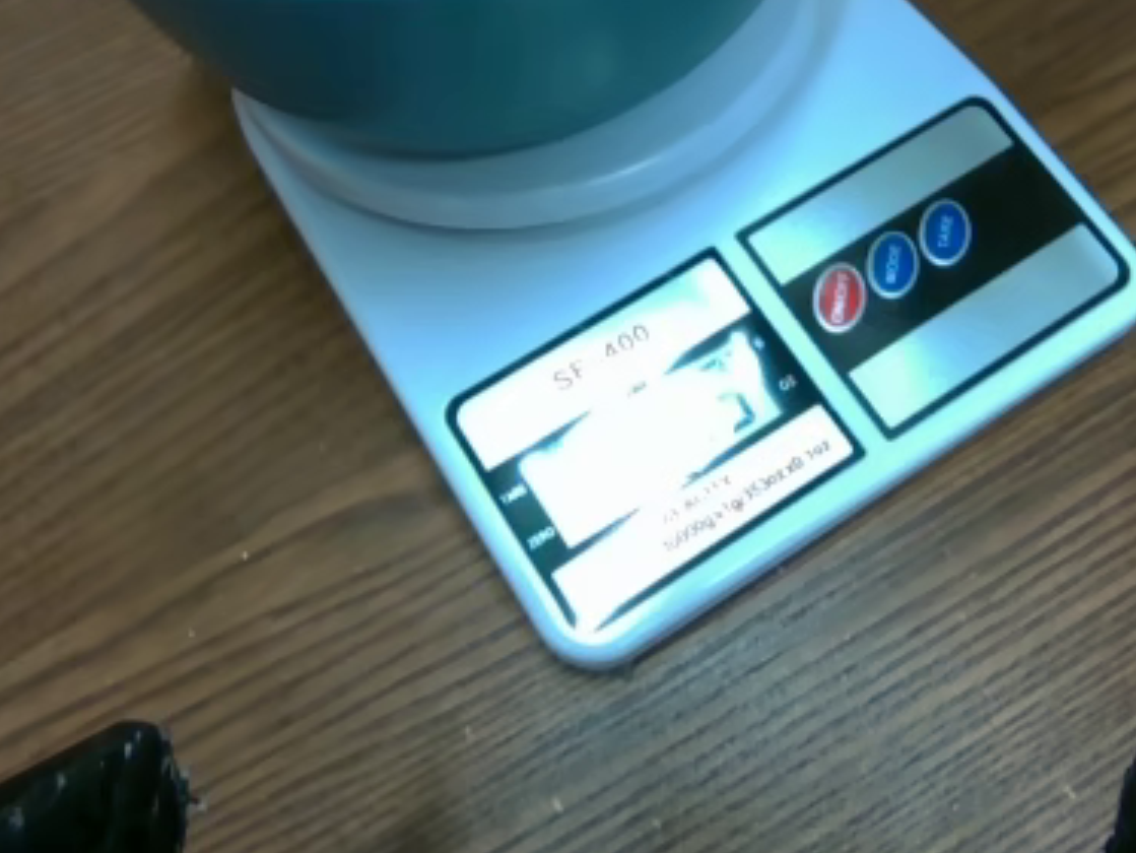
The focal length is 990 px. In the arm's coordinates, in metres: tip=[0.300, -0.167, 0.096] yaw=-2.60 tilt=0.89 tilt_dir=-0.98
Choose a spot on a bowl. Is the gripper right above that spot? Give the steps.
Bowl: pixel (482, 59)
Going straight down, the gripper lands at: (695, 836)
Error right in the picture ≈ -0.031 m
Error up in the picture ≈ 0.112 m
Picture right, in the arm's axes = (cos(yaw), sin(yaw)) = (cos(-2.60), sin(-2.60)) = (-0.857, -0.516)
Picture up, in the arm's axes = (-sin(yaw), cos(yaw)) = (0.516, -0.857)
Move = error right × picture right + error up × picture up = -0.031 × (-0.857, -0.516) + 0.112 × (0.516, -0.857) = (0.084, -0.080) m
Goal = tip + move = (0.300, -0.167) + (0.084, -0.080) = (0.384, -0.247) m
Distance to move = √(0.084² + (-0.080)²) = 0.116 m
Lined up (within 0.02 m)? 0.116 ≥ 0.02, so no
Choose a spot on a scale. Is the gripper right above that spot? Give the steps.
Scale: pixel (711, 306)
Going straight down, the gripper lands at: (695, 836)
Error right in the picture ≈ 0.005 m
Error up in the picture ≈ 0.104 m
Picture right, in the arm's axes = (cos(yaw), sin(yaw)) = (cos(-2.60), sin(-2.60)) = (-0.857, -0.516)
Picture up, in the arm's axes = (-sin(yaw), cos(yaw)) = (0.516, -0.857)
Move = error right × picture right + error up × picture up = 0.005 × (-0.857, -0.516) + 0.104 × (0.516, -0.857) = (0.049, -0.092) m
Goal = tip + move = (0.300, -0.167) + (0.049, -0.092) = (0.349, -0.259) m
Distance to move = √(0.049² + (-0.092)²) = 0.104 m
Lined up (within 0.02 m)? 0.104 ≥ 0.02, so no
